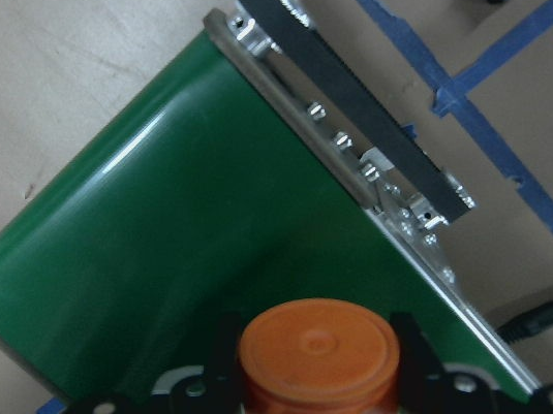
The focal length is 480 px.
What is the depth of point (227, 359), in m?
0.13
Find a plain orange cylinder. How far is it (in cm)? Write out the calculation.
Position in the image: (316, 356)
Edges: (240, 356), (398, 356)
Size in pixels = 398 - 240 = 158 px
Real size ≈ 4.4 cm
Depth = focal length × real size / size in pixels = 480 × 4.4 / 158 = 13.4 cm
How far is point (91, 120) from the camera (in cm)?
23.7
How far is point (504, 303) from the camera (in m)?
0.24
